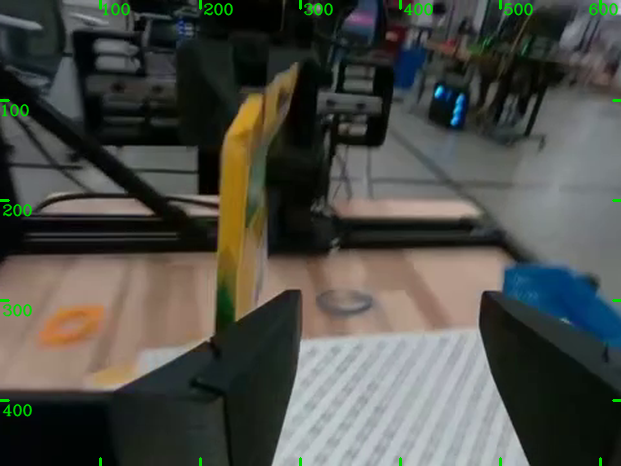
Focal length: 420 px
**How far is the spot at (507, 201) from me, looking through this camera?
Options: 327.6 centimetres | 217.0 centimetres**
327.6 centimetres

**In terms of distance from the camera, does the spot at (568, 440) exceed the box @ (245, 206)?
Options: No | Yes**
No

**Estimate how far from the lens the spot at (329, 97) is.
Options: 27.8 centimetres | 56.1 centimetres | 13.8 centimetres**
27.8 centimetres

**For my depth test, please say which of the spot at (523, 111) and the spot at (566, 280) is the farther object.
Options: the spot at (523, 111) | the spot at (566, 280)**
the spot at (523, 111)

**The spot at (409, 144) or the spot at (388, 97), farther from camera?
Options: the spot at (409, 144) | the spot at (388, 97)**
the spot at (409, 144)

